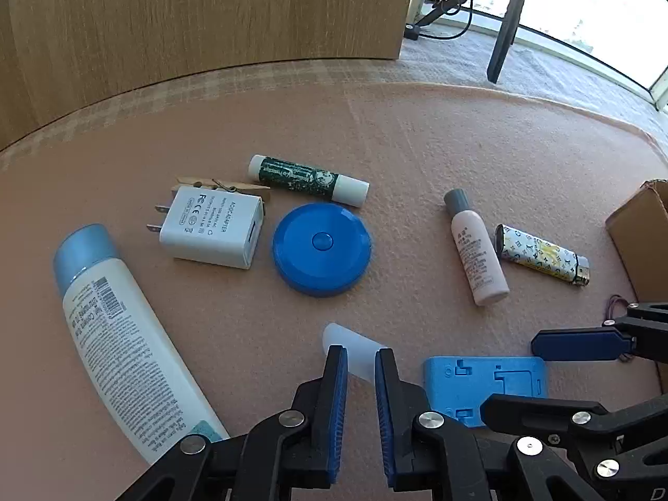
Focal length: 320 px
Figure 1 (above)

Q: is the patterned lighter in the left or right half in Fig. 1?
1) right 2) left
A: 1
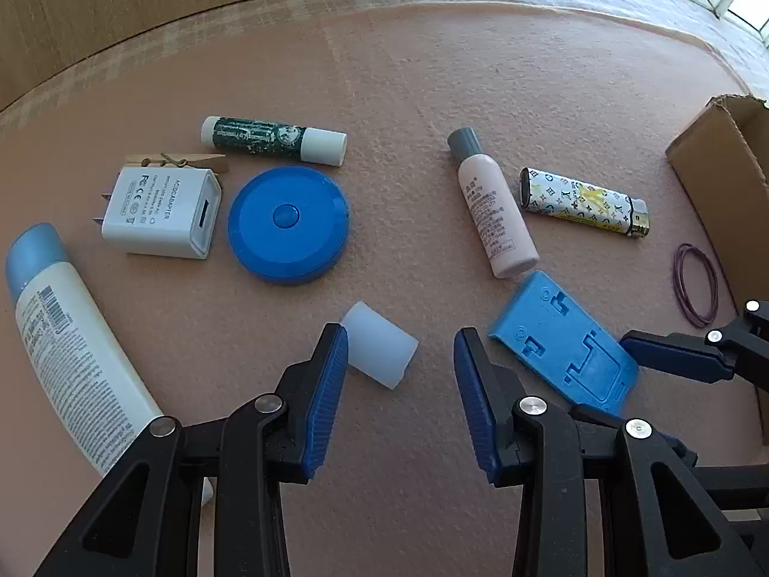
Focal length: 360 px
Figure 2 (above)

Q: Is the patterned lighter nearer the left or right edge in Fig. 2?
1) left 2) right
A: 2
